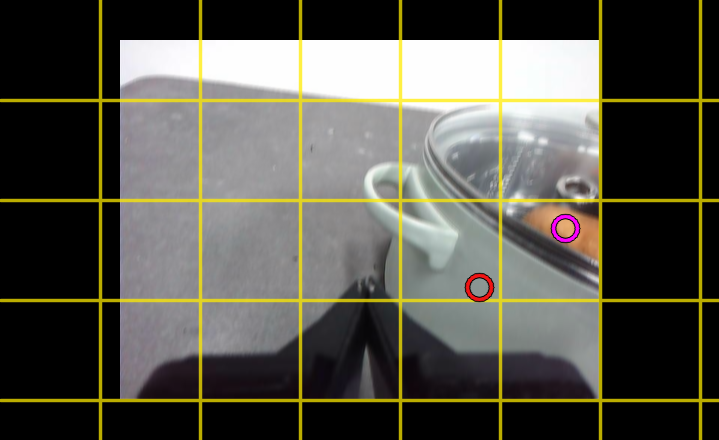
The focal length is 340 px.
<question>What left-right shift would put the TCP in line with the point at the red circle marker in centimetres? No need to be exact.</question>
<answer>Right 6 cm.</answer>
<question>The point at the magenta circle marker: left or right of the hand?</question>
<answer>Right.</answer>
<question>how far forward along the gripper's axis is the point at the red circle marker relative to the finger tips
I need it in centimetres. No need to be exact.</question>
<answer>Approx. 3 cm.</answer>
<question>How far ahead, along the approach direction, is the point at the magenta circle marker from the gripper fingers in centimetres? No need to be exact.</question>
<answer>Approx. 10 cm.</answer>
